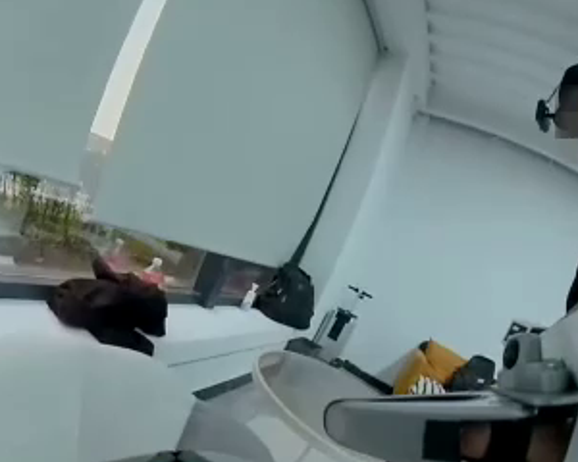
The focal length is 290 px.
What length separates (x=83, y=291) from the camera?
63.0 cm

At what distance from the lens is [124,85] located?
65.1 centimetres

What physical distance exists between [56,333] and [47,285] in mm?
215

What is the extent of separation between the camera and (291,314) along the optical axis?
1843mm

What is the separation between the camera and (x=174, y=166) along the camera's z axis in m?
0.865

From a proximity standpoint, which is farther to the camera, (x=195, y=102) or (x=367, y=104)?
(x=367, y=104)

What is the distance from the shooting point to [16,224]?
0.570m

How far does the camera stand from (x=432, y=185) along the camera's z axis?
300.3 centimetres

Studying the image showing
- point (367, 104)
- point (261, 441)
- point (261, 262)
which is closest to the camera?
point (261, 441)

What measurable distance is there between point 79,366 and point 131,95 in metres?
0.662

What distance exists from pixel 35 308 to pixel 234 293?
116.7 cm

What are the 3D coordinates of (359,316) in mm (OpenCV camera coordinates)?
(718, 803, 2916)

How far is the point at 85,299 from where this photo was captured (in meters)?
0.613

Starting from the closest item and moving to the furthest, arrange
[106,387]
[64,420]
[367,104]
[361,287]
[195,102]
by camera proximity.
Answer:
[64,420] → [106,387] → [195,102] → [367,104] → [361,287]

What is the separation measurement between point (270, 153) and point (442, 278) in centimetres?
219.5

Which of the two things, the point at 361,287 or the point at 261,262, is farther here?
the point at 361,287

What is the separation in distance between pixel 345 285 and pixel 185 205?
2054mm

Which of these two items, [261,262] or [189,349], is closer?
[189,349]

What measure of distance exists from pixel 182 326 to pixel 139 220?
0.446 metres

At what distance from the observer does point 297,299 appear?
1.893 metres

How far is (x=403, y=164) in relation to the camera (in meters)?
3.123

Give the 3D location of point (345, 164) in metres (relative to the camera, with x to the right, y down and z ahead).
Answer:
(0.413, -0.477, 2.263)

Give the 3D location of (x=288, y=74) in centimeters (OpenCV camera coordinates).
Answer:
(2.9, -68.3, 130.8)
